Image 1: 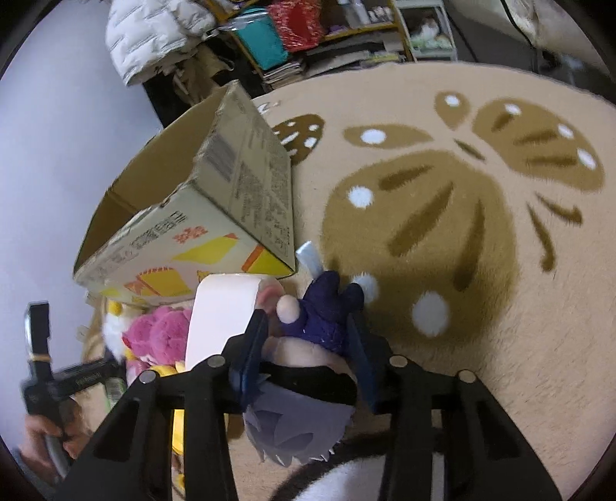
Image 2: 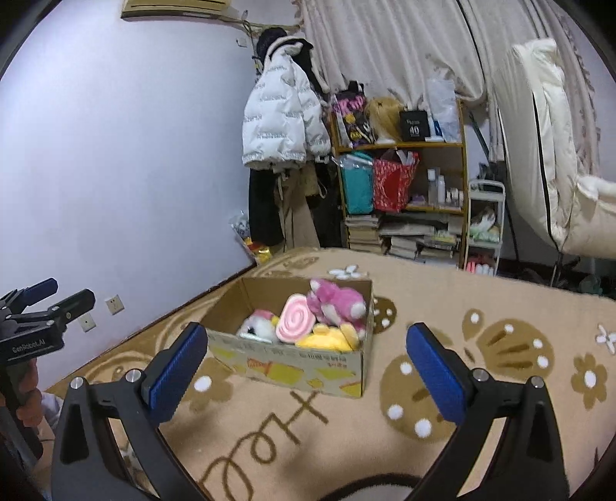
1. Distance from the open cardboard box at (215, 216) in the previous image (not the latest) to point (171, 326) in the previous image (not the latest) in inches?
~4.4 inches.
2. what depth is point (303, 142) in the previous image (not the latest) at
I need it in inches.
~10.2 inches.
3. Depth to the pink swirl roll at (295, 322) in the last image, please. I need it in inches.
~14.1 inches.
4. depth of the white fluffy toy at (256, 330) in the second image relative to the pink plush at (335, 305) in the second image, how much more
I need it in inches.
~2.5 inches.
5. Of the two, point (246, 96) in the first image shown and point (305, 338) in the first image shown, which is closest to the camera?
Point (305, 338) in the first image shown.
